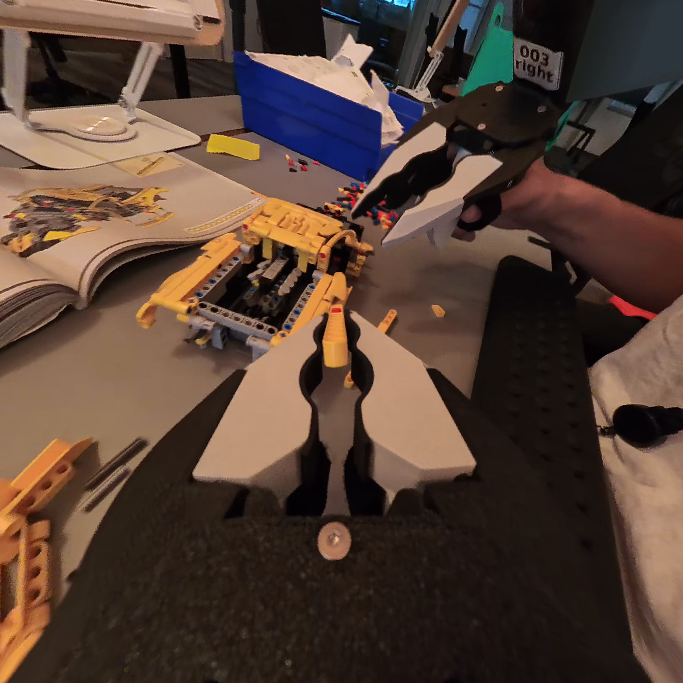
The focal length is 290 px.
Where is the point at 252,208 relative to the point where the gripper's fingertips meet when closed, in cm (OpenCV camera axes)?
(-11.2, -15.3, 20.8)

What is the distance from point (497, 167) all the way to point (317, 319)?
191mm

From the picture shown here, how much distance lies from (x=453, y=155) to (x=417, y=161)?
0.136 feet

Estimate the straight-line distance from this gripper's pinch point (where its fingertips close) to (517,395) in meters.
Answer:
0.171

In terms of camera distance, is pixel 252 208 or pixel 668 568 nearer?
pixel 668 568

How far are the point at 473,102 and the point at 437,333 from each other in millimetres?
193

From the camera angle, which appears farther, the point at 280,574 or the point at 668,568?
the point at 668,568

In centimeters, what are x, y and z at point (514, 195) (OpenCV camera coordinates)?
(16.3, -13.7, 27.0)

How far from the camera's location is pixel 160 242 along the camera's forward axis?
0.245 meters

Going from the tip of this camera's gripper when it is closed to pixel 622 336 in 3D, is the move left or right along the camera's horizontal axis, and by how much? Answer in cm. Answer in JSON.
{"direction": "right", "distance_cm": 38.5}

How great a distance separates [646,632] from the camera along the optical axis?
0.153 meters

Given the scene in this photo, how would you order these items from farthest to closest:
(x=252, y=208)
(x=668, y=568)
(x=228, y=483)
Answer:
(x=252, y=208), (x=668, y=568), (x=228, y=483)

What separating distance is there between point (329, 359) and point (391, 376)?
3.0 cm

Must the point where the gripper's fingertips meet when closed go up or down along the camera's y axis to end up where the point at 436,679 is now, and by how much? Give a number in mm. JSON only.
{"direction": "down", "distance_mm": 58}

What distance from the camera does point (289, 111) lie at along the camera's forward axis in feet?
1.579

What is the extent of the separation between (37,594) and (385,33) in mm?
7245

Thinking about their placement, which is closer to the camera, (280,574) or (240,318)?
(280,574)

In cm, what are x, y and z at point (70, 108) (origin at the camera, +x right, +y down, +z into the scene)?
(-39.5, -34.0, 41.8)

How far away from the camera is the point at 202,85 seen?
2990 millimetres

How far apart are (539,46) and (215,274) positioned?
264mm

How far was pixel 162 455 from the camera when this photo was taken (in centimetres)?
6.8

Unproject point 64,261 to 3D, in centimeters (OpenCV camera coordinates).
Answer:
(-20.3, -5.8, 21.0)

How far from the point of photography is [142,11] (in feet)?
0.977

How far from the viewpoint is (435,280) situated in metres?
0.349

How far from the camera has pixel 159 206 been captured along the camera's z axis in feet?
1.040

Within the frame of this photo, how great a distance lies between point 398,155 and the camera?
233mm

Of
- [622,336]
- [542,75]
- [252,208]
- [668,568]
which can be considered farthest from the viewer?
[622,336]
